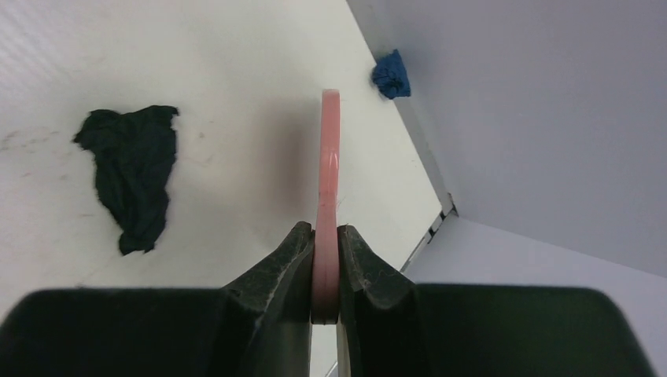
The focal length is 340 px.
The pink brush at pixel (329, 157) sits 14.7 centimetres from the camera.
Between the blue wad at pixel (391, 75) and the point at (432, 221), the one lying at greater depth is the point at (432, 221).
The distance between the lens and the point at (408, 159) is 37.8 centimetres.
